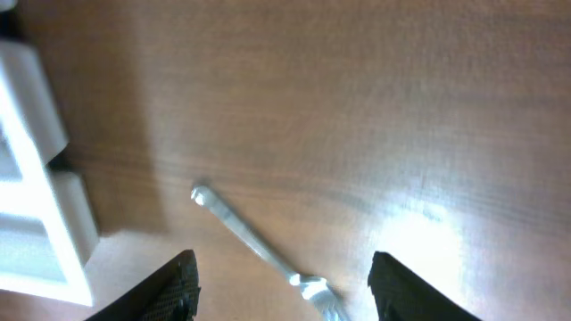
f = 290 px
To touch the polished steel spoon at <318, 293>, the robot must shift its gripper 3 cm to the right, 15 cm down and 11 cm forward.
